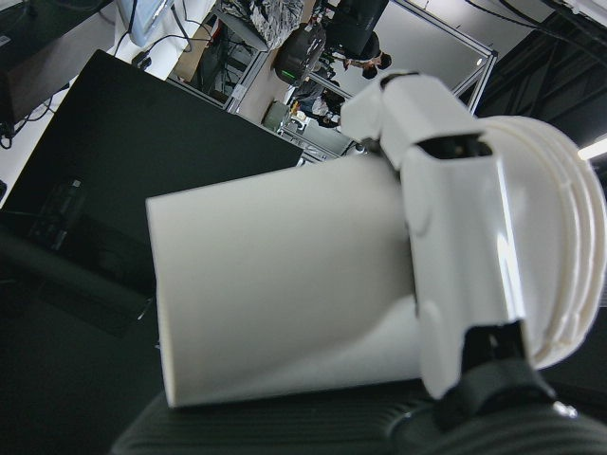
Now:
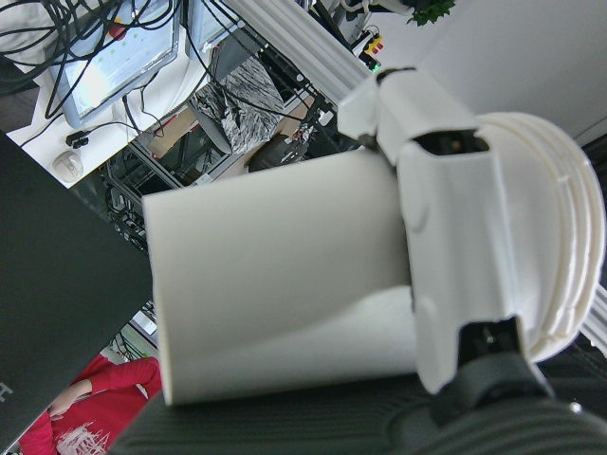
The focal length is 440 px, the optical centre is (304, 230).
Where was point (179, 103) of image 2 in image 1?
[213, 4]
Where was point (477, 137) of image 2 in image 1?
on the gripper
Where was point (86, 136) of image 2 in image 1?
[148, 56]
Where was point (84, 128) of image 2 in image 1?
[144, 47]
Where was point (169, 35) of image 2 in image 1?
out of view
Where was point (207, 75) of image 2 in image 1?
out of view
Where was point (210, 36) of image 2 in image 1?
out of view
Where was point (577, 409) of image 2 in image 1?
on the gripper
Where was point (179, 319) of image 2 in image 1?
moved
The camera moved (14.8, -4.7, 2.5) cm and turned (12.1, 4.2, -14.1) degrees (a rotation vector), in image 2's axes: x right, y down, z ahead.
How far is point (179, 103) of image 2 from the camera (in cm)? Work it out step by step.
Same point in image 1: (213, 4)
Lens distortion: small
Without the rotation = (213, 4) rotated by (-12.1, -4.2, 14.1) degrees = (231, 91)
Disparity in x = 231 − 179 = 52 px
Pixels from centre = 231 − 304 = -73 px
Depth = (focal length × move right − pixels from centre × move ahead) ÷ disparity = (440 × 14.8 − (-73) × 2.5) ÷ 52 = (6512 − (-182.5)) ÷ 52 = 6694.5 ÷ 52 = 128.7 cm
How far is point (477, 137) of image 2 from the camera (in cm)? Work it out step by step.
Same point in image 1: it moves with the camera, so can't triangulate
Depth ≈ 9.7 cm
